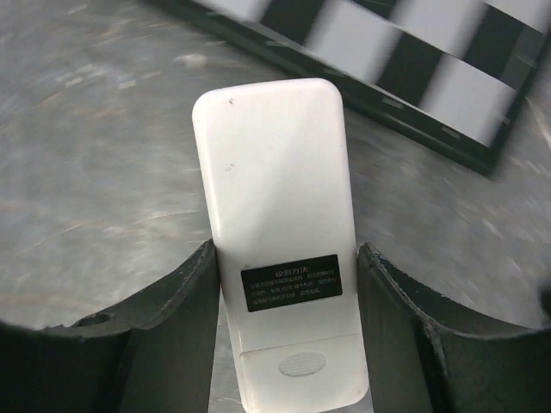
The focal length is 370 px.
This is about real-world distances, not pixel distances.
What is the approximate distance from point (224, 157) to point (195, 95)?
0.11m

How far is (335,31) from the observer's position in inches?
7.86

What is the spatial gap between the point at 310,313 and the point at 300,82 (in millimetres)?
87

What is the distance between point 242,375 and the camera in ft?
0.48

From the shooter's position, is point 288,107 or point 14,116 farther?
point 14,116

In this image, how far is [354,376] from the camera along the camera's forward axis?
0.490 ft

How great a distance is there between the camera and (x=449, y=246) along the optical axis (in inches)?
8.56

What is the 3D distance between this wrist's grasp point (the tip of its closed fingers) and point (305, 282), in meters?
0.01

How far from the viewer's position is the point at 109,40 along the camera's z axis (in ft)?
0.73

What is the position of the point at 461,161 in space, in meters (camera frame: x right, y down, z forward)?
(0.102, -0.025, 0.199)

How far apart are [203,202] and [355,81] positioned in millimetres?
110

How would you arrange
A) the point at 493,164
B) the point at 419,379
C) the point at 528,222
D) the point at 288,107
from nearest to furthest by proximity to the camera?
the point at 419,379, the point at 288,107, the point at 493,164, the point at 528,222

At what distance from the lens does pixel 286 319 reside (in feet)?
0.47

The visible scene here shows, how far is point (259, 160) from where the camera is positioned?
13.2 cm

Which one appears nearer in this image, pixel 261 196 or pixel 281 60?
pixel 261 196

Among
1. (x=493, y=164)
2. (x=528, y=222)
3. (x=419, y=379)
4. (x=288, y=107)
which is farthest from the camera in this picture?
(x=528, y=222)

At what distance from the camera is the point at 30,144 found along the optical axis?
0.22m

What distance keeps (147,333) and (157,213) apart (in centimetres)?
16.0

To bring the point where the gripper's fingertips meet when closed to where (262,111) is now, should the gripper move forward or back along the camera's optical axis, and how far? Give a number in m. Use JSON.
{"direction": "back", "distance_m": 0.019}

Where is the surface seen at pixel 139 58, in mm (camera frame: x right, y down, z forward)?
(-80, -87, 223)

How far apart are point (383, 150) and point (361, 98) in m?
0.04

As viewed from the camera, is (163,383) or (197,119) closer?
(163,383)

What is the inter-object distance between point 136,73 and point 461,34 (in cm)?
18.6

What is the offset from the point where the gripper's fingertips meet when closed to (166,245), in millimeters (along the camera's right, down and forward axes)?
(-70, 6, 71)

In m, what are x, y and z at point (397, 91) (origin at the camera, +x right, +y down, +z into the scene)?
(0.066, -0.062, 0.199)

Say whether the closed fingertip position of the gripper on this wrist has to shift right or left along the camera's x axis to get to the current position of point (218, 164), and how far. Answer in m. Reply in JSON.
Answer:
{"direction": "left", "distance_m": 0.026}

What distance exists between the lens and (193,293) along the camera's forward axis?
9.8 centimetres
